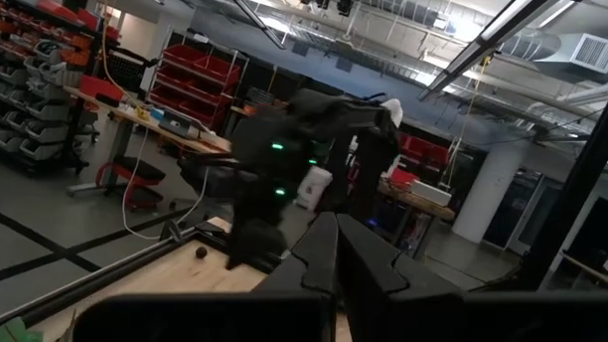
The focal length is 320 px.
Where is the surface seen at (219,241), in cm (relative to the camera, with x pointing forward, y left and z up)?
(82.7, 21.9, -18.1)

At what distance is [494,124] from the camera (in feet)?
16.123

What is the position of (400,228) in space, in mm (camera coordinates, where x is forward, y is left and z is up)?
(3411, -1034, -611)

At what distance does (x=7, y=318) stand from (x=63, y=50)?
304.8 cm

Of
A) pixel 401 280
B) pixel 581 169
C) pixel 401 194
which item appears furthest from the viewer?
pixel 401 194

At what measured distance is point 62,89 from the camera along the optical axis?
9.296 ft

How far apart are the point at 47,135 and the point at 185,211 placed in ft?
4.388

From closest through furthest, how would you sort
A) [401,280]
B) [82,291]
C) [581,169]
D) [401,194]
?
[401,280], [82,291], [581,169], [401,194]

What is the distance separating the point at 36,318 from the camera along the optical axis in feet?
1.403

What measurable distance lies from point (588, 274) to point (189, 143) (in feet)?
15.351

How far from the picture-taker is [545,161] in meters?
4.810

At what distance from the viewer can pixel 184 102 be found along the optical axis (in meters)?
5.003

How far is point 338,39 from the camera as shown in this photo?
15.497 ft

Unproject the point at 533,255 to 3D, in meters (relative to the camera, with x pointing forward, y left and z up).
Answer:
(0.649, -0.474, -0.173)

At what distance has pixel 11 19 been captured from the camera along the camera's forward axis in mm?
2950

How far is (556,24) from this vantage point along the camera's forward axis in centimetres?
309.6

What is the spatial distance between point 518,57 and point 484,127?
1.887m

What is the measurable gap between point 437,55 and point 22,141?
14.789 feet

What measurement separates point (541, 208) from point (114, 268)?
19.050 ft

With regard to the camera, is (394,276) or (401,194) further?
(401,194)

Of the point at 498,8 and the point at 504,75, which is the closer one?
the point at 498,8

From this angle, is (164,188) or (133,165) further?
(164,188)

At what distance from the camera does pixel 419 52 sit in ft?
13.449
